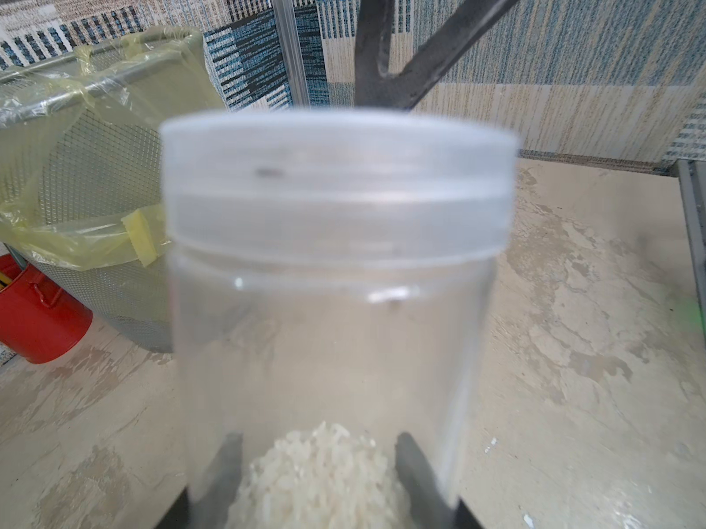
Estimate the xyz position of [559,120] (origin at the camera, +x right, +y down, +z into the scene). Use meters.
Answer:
(0.353, -0.235, 0.550)

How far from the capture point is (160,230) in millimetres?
226

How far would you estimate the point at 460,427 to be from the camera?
28.5 cm

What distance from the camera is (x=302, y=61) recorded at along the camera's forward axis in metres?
0.721

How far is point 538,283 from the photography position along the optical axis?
0.379 meters

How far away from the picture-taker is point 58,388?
0.336 meters

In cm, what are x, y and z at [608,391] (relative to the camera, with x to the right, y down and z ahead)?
(23.0, 10.7, 30.0)

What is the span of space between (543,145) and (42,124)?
692 mm

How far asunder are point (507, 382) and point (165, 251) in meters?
0.338

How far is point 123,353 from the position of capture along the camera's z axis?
35.8 centimetres

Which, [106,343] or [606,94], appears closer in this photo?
[106,343]

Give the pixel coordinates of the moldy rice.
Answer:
(320, 471)

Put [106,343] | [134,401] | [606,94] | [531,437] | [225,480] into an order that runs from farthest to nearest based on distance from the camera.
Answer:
[606,94], [106,343], [134,401], [531,437], [225,480]

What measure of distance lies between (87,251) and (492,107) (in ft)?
2.151

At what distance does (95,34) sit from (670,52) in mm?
810

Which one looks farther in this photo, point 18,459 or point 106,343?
point 106,343

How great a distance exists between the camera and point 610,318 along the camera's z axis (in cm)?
34.6

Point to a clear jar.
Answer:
(325, 342)

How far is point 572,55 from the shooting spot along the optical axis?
19.28 inches
